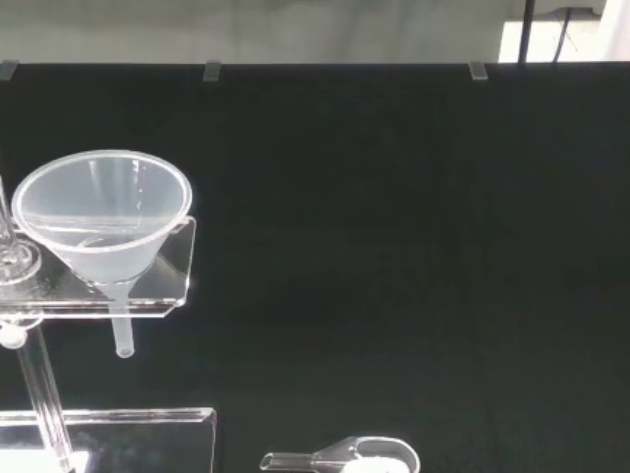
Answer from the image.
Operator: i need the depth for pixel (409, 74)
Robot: I'd say 103.9 cm.
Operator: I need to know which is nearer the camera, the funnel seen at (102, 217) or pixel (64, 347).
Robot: The nearer one is the funnel seen at (102, 217).
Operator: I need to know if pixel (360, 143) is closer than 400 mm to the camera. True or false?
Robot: False.
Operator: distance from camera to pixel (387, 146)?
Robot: Its depth is about 91.8 cm.
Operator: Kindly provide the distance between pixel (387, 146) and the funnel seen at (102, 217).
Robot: It's about 46.8 cm.
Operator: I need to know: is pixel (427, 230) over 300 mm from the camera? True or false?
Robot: True.
